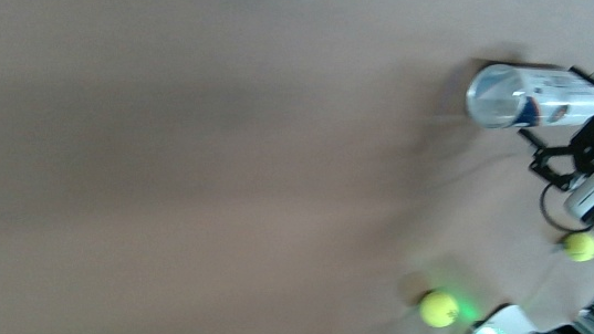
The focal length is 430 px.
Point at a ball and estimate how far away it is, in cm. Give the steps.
Pixel: (437, 306)
Edges: (419, 309), (458, 309)
Size in the image = 458 - 419 = 39 px
Actual size ~ 7.4 cm
Depth = focal length * actual size / size in the image = 430 * 7.4 / 39 = 81.6 cm
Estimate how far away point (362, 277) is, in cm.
68.0
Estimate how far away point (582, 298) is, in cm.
145.0
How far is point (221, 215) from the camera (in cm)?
46.7
